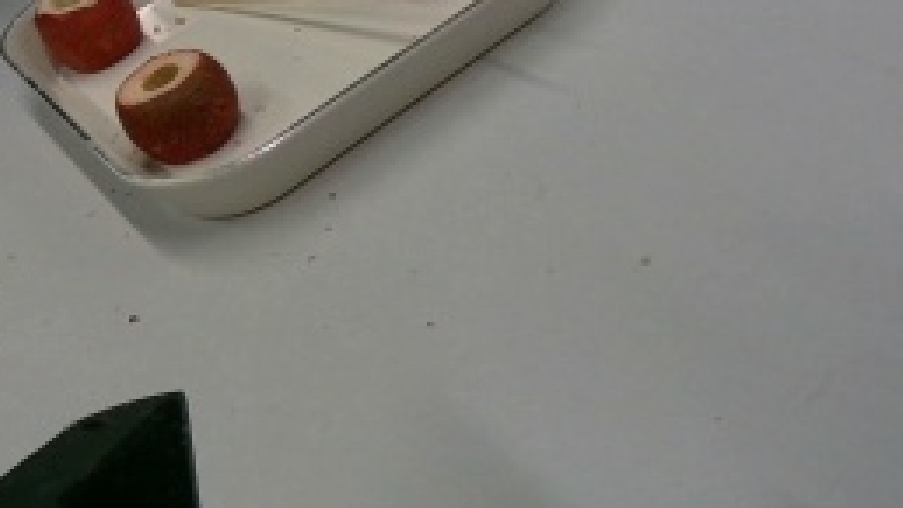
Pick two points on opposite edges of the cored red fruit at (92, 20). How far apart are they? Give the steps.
Actual span ~ 3.0 cm
Edge pixels: (45, 44), (130, 2)
Span in pixels = sqrt((130 - 45)**2 + (44 - 2)**2) = 95 px
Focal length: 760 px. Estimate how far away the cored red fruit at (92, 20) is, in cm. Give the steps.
Depth = focal length * actual span / span in pixels = 760 * 3.0 / 95 = 24.0 cm
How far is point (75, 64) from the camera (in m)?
0.248
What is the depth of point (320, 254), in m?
0.180
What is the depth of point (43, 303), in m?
0.191
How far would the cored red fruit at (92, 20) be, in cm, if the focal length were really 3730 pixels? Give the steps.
Depth = focal length * actual span / span in pixels = 3730 * 3.0 / 95 = 117.8 cm
